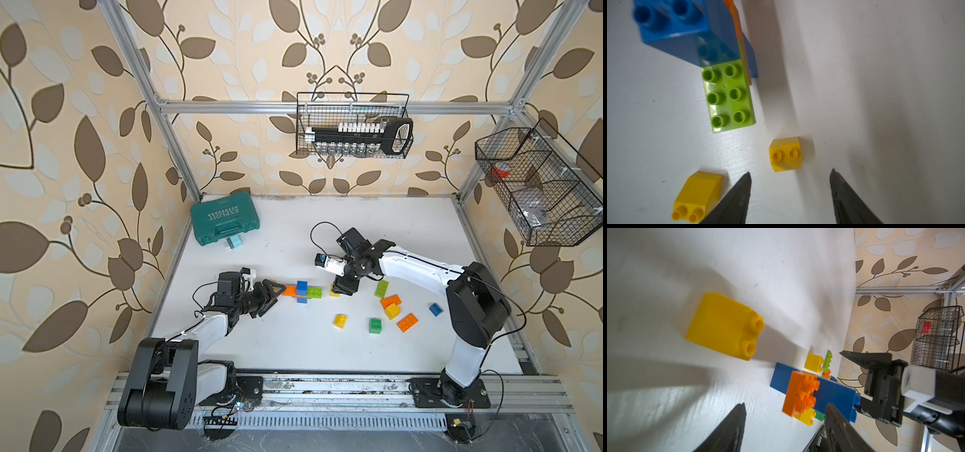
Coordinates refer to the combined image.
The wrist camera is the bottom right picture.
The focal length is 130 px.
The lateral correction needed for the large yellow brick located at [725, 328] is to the left.
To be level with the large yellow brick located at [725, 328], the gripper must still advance 0.9 centimeters.
